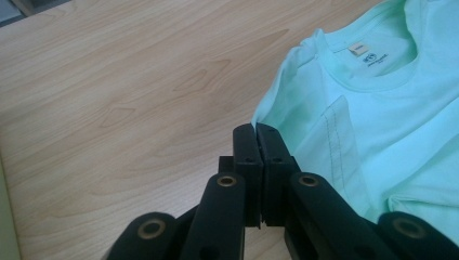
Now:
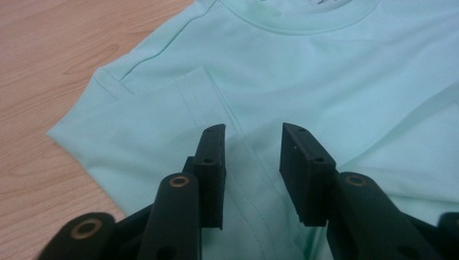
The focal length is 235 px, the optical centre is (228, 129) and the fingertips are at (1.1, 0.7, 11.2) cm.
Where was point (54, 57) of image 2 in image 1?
[164, 80]
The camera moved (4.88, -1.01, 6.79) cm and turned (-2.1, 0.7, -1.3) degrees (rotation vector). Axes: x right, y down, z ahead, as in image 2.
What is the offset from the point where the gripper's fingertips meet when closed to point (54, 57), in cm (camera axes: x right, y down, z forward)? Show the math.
Match in image 1: (164, 80)
Lens distortion: small
Corrected for the turn = (164, 80) rotated by (2.1, -0.7, 1.3) degrees = (162, 69)
Parallax in x = 162 - 54 = 108 px
Pixels from centre = 162 - 228 = -66 px
Depth = (focal length × move right - pixels from centre × move ahead) / parallax = (235 × 4.88 - (-66) × 6.79) / 108 = (1146.8 - (-448.14)) / 108 = 1594.94 / 108 = 14.8 cm
Right of the camera ≈ -11.1 cm
Down from the camera ≈ -4.6 cm
Offset = (right, down, depth) - fingertips = (-11.1, -4.6, 14.8) - (1.1, 0.7, 11.2) = (-12.2, -5.3, 3.6) cm
Would closing now pinch that exact spot? no
